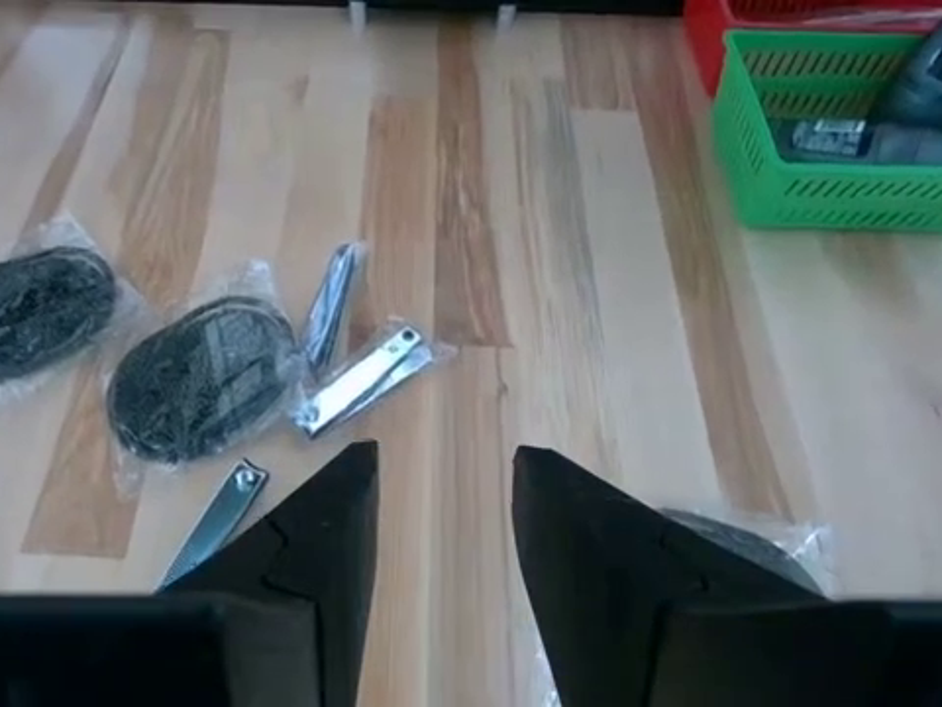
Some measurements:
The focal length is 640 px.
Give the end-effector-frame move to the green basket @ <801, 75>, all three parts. Right by 24.0 centimeters, up by 8.0 centimeters, forward by 32.3 centimeters.
